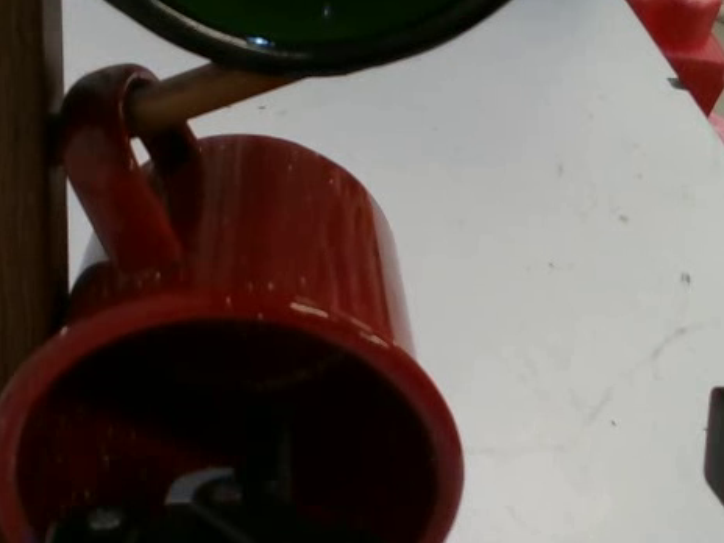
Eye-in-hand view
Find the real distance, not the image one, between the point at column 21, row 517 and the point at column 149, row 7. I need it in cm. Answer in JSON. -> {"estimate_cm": 11.4}
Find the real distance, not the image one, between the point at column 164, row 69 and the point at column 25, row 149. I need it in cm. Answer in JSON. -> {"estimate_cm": 36.0}
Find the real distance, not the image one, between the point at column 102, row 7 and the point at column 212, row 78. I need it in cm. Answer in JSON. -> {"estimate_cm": 44.3}
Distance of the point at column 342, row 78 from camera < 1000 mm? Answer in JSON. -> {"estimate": true}
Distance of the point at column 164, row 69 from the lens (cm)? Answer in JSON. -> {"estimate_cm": 52.9}
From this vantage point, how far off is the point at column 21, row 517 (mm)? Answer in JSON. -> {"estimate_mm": 196}
